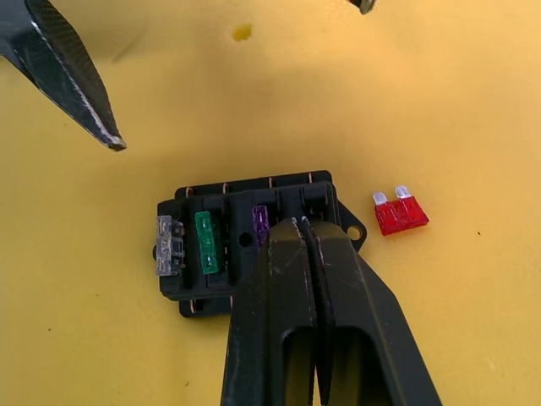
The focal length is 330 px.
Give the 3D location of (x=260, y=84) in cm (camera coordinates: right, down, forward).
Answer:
(-0.5, -5.9, 16.6)

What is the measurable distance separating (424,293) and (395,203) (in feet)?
0.12

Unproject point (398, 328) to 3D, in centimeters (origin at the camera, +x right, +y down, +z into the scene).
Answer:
(2.4, 2.3, 6.0)

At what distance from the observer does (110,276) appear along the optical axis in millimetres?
131

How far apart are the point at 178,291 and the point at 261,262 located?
0.200 ft

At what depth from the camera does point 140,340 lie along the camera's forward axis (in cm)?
12.1

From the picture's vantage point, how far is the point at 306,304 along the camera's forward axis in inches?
2.37

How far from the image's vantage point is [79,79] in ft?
0.31

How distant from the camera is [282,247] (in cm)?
7.5

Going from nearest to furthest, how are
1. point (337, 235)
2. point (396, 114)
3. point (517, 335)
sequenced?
point (337, 235) < point (517, 335) < point (396, 114)

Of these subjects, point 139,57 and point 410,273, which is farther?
point 139,57

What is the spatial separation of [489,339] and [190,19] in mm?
210

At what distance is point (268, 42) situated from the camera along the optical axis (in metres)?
0.18

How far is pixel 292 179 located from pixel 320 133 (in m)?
0.03

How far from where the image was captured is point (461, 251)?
0.13m

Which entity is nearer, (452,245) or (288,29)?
(452,245)

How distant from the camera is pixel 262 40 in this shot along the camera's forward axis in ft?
0.58

